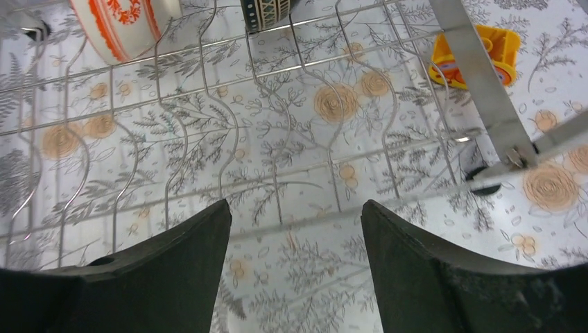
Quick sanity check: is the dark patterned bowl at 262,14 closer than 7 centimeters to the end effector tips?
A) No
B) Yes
A
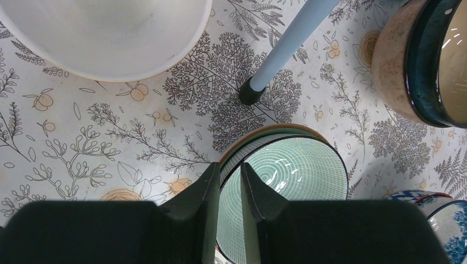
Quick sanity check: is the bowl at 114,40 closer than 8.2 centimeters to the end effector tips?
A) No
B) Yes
A
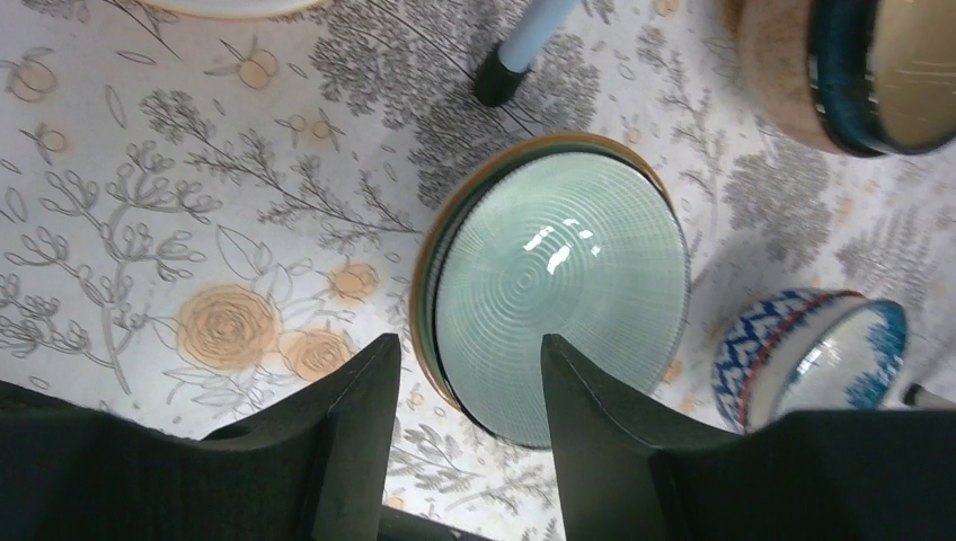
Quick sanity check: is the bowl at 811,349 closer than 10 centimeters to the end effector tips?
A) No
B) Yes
A
